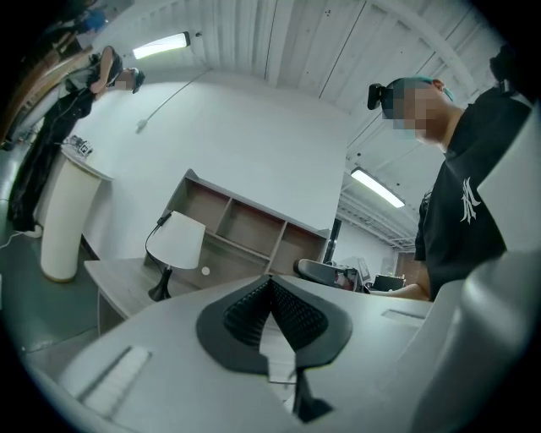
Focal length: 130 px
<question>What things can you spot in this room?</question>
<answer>There are people, a table lamp, a wooden shelf unit, ceiling lights and a black gripper.</answer>
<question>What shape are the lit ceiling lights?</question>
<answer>Long and rectangular.</answer>
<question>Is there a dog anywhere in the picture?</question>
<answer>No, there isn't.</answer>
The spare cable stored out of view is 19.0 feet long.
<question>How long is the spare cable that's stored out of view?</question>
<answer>19.0 feet</answer>
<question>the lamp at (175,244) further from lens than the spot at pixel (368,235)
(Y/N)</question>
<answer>N</answer>
